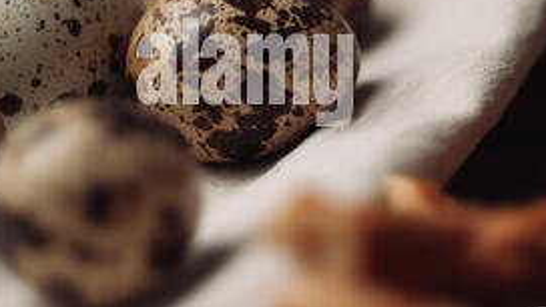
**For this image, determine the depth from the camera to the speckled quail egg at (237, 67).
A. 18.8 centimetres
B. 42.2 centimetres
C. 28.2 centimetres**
A.

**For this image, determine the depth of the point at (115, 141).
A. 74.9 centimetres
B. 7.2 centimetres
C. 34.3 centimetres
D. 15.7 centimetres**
D.

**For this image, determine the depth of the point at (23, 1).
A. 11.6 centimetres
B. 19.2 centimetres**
B.

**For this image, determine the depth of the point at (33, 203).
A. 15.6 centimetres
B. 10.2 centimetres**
A.

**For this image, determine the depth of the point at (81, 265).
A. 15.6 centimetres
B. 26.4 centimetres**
A.

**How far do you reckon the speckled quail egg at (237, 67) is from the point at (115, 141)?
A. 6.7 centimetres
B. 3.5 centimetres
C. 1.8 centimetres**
B.

